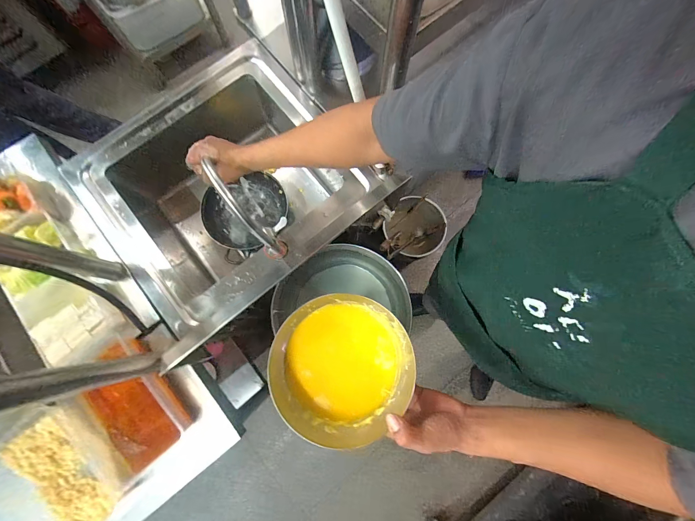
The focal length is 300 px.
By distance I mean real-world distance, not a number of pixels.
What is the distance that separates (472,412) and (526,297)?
18.9 cm

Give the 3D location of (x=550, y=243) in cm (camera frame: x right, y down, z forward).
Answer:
(17.4, -1.5, 25.5)

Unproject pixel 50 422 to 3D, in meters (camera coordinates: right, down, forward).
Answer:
(-0.601, 0.327, 0.602)

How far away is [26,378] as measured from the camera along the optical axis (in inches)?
13.78

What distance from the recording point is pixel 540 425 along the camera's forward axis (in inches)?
14.96

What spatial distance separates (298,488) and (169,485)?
0.994m

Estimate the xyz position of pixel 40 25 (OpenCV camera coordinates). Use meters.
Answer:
(-1.301, -0.998, 1.262)

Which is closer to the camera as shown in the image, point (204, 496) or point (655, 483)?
point (655, 483)

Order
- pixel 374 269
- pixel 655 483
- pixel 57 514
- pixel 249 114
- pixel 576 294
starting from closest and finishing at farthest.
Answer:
pixel 576 294
pixel 655 483
pixel 57 514
pixel 249 114
pixel 374 269

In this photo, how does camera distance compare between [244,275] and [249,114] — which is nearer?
[244,275]

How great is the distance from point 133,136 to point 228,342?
2.174 ft

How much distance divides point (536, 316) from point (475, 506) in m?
1.357

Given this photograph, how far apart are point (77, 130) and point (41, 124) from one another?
11.3 centimetres

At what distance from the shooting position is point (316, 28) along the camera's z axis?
1.965 ft

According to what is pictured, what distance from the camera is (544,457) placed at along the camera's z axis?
36.1 centimetres

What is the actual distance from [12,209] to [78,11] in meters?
1.231

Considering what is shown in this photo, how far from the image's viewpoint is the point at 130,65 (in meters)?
1.501

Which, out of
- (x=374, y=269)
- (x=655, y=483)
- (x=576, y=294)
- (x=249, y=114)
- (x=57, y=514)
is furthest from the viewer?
(x=374, y=269)

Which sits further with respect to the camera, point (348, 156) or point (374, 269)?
point (374, 269)

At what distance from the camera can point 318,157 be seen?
1.556ft

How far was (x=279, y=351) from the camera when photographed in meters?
0.426

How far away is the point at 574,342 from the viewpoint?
0.281m

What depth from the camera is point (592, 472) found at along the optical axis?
34.3 centimetres
